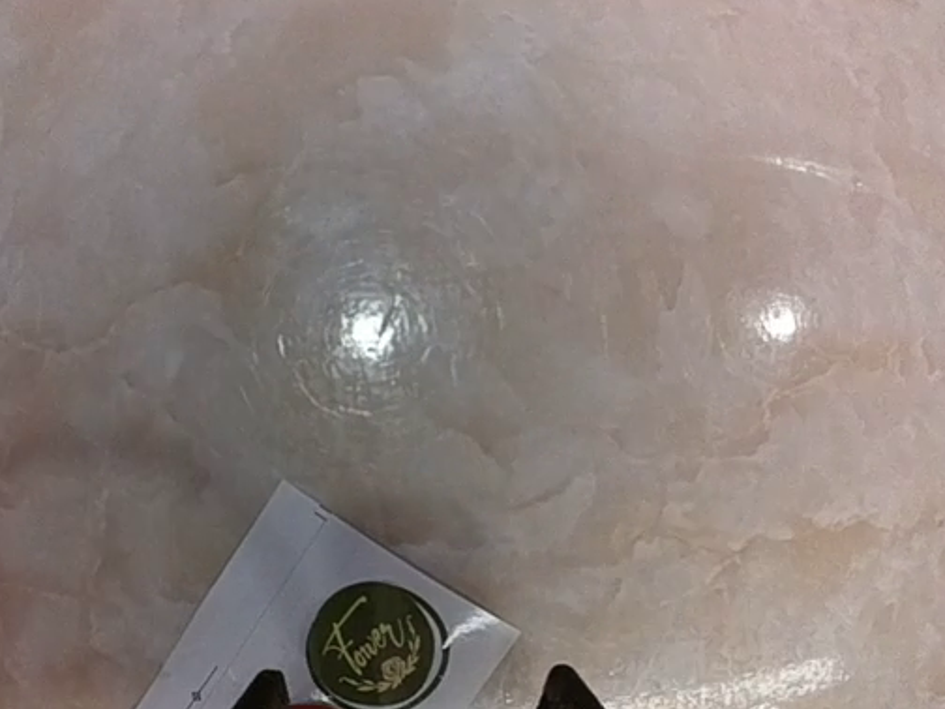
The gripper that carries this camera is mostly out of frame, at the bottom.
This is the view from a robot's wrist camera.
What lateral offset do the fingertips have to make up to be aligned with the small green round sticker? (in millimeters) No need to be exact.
8mm left.
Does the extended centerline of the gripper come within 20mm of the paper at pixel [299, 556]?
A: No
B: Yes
A: No
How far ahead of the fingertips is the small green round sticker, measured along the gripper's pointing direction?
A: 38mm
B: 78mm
A: 38mm
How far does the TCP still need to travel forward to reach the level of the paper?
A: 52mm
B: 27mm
A: 52mm
